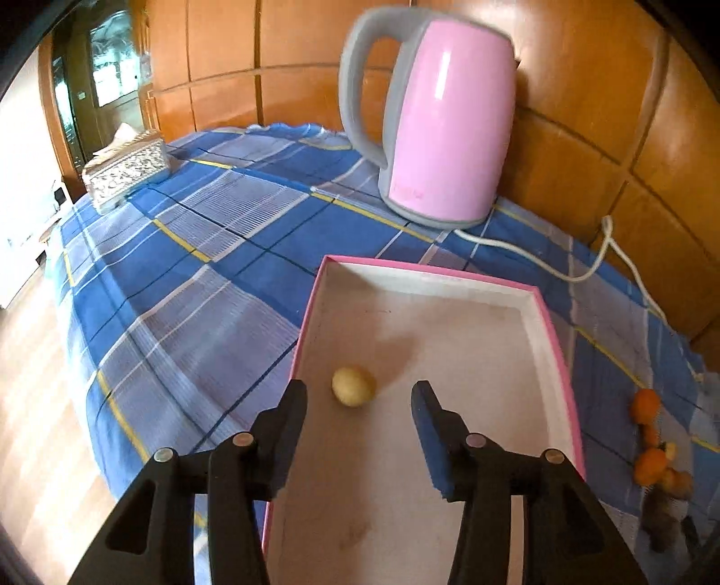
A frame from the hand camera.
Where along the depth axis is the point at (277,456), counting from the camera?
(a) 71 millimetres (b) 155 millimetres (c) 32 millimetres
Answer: (a) 71 millimetres
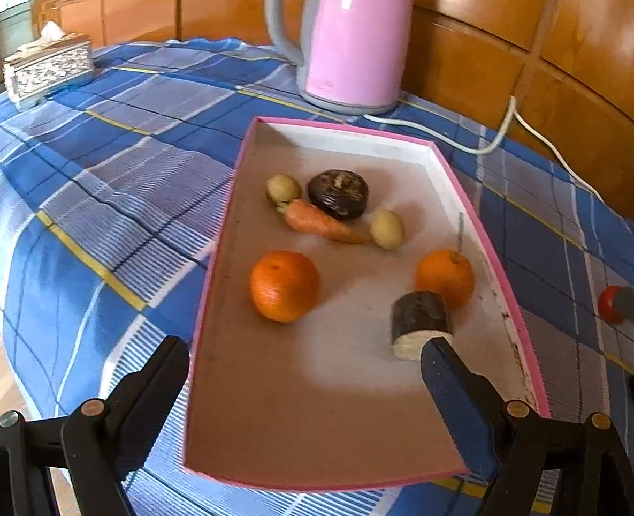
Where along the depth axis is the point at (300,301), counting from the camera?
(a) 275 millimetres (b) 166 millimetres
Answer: (b) 166 millimetres
